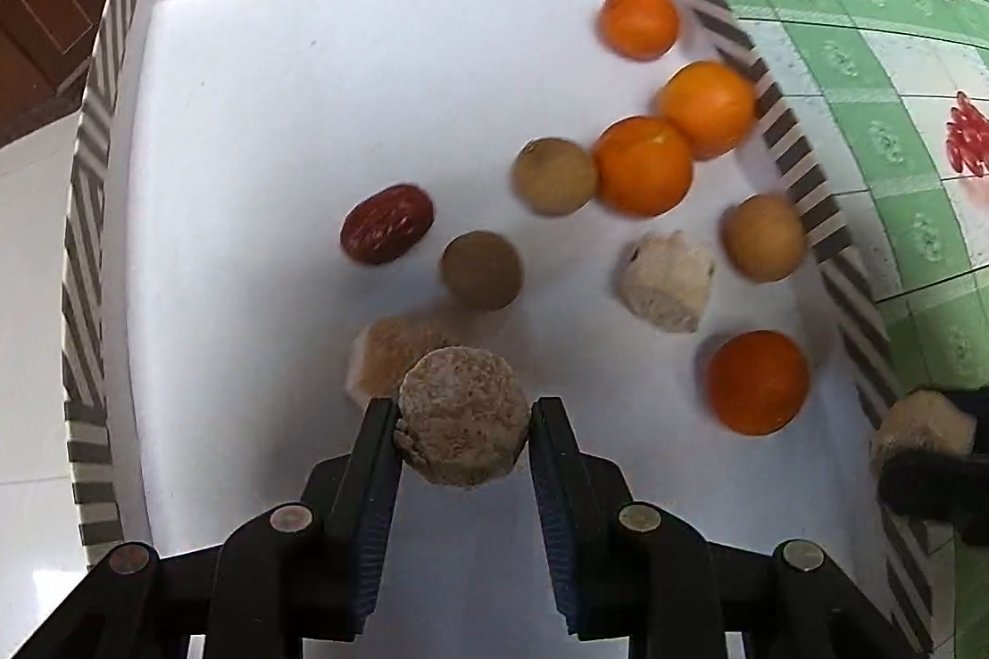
Going by the photo, to move the pale rough fruit at pixel (665, 281) to where the red date is, would you go right or left? -> left
In comparison with the pale rough fruit at pixel (665, 281), is the rough brown fruit at pixel (461, 430) positioned left or right in the photo? -> left
Considering only the image's vertical axis, to reach the pale rough fruit at pixel (665, 281), which way does the rough brown fruit at pixel (461, 430) need to move? -> up
Considering only the image's vertical axis, to reach the red date, which way does the rough brown fruit at pixel (461, 430) need to move? -> up
